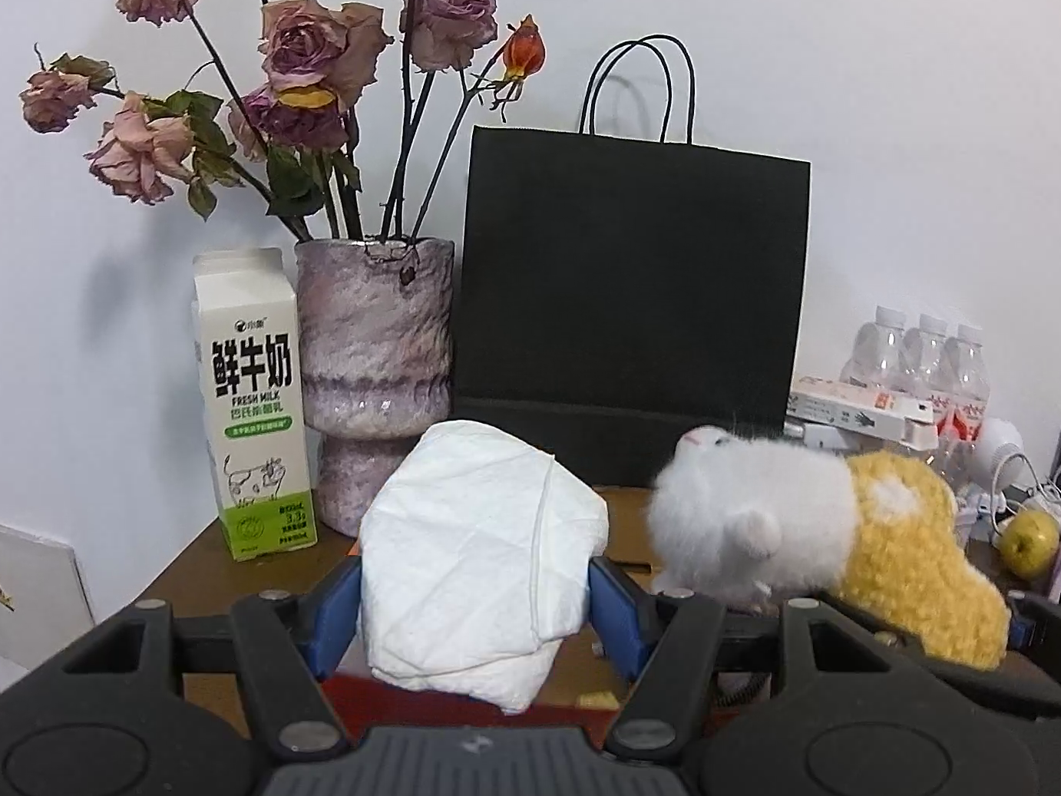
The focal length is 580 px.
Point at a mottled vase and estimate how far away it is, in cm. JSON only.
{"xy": [375, 370], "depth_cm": 40.7}
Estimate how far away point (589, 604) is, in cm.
14.3
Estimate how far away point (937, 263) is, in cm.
44.5
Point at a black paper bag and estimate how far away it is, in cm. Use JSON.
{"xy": [636, 301], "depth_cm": 39.3}
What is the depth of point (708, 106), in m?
0.437
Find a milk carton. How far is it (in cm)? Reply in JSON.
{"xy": [256, 408], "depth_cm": 39.7}
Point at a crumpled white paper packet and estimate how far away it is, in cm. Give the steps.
Position in the image: (482, 569)
Endpoints: (359, 532), (587, 597)
Size in the image = √((587 − 359)² + (597 − 532)²) = 237 px
Real size ≈ 6.4 cm
Distance from the camera = focal length × real size ÷ size in the image = 580 × 6.4 ÷ 237 = 15.7 cm
